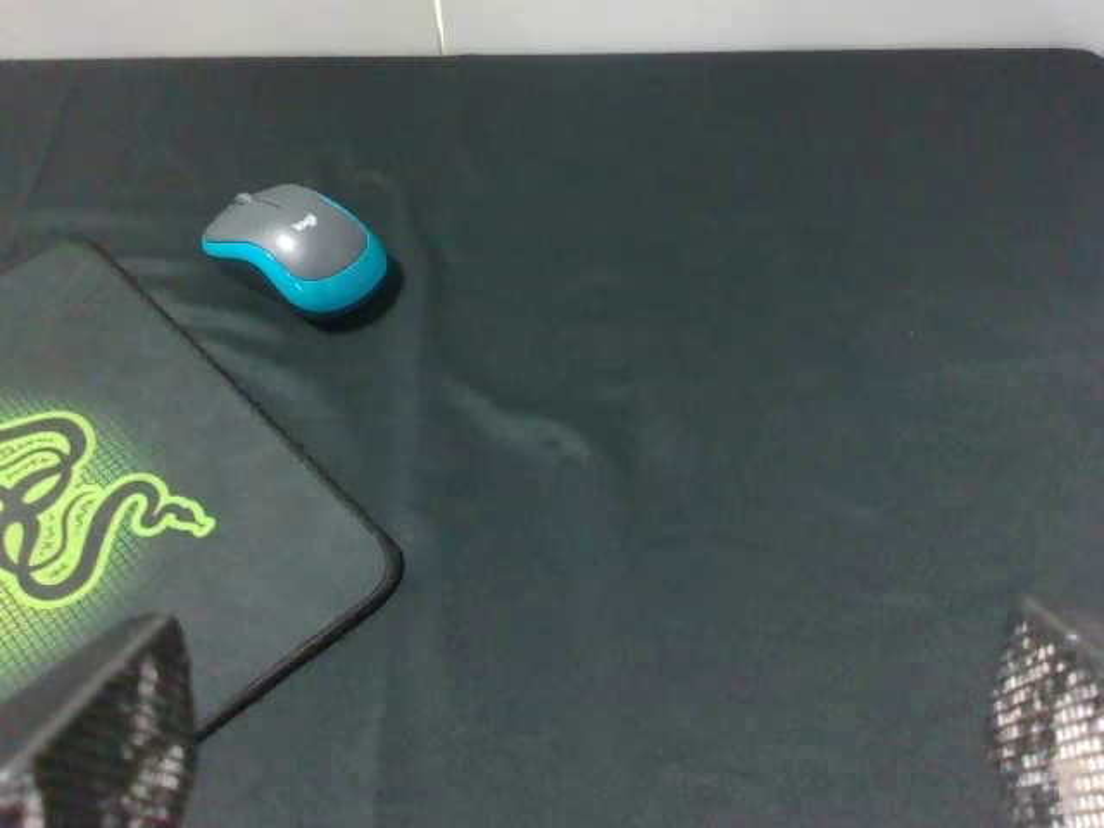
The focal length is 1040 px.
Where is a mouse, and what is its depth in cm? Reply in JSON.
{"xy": [304, 249], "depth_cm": 46.4}
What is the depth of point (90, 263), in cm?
52.0
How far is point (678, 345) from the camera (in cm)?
47.2
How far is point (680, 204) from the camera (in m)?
0.536
